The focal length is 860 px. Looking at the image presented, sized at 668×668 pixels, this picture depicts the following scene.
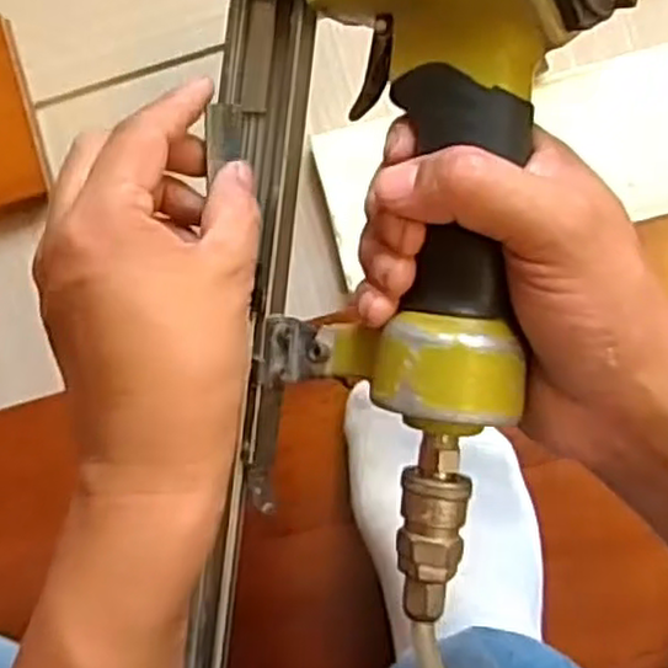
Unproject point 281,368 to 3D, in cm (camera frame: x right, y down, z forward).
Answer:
(-2.1, 1.3, 34.6)

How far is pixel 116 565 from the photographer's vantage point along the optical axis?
0.277 meters

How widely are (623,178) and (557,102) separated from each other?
61 millimetres

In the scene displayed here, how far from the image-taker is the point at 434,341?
0.912 feet

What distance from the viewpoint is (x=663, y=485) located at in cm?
29.1

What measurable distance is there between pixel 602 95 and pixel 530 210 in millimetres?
299

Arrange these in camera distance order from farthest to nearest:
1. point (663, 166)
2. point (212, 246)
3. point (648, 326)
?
point (663, 166), point (212, 246), point (648, 326)

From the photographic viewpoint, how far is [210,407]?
11.21 inches

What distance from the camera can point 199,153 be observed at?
338 millimetres

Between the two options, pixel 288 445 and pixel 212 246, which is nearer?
pixel 212 246

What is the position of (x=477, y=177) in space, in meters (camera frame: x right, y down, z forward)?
(0.044, -0.048, 0.260)

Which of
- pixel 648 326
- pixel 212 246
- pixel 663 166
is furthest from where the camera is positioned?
pixel 663 166

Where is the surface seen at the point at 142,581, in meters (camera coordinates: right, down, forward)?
(-0.060, 0.076, 0.279)

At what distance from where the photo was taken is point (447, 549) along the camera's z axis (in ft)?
0.986

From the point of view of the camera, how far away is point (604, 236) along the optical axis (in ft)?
0.869

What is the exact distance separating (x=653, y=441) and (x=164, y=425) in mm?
155

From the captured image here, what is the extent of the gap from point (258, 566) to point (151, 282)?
12.52 inches

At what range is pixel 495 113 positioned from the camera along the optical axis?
11.00 inches

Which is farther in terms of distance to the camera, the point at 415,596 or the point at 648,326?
the point at 415,596

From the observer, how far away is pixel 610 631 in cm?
54.4

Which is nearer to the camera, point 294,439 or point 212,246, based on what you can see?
point 212,246

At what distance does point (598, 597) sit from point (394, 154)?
361mm
